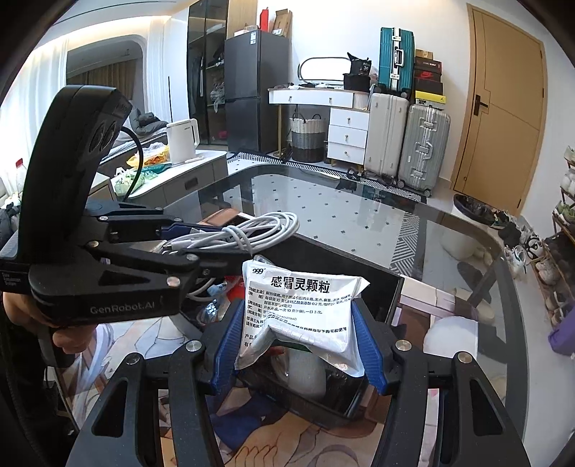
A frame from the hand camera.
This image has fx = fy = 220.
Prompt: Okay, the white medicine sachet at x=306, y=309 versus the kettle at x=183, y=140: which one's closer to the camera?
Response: Closer: the white medicine sachet

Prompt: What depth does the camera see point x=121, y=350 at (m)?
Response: Depth: 0.160 m.

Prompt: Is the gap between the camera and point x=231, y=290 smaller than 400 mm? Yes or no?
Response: Yes.

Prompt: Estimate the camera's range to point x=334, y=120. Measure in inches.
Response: 65.2 in, roughly.

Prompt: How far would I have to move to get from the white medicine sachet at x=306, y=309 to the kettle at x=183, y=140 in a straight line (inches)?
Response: I get 44.7 in.

